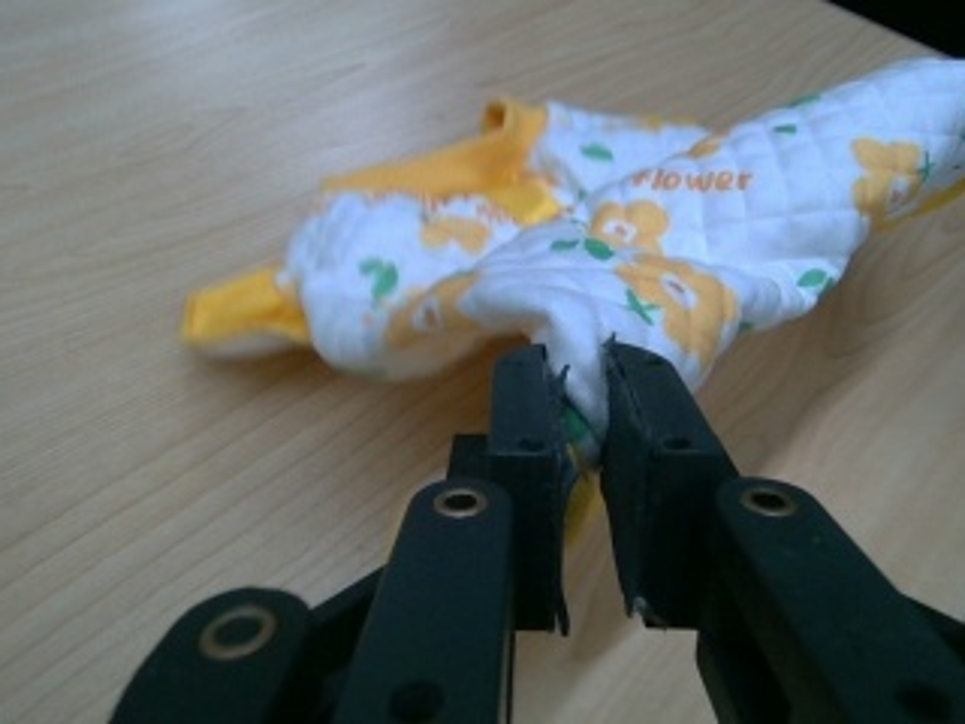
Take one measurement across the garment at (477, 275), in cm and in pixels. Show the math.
True span ≈ 20.6 cm
Edge pixels: (191, 304), (866, 236)
Apparent span = √((866 - 191)² + (304 - 236)²) = 678 px
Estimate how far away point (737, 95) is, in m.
0.366
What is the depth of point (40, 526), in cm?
18.6
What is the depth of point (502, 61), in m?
0.363
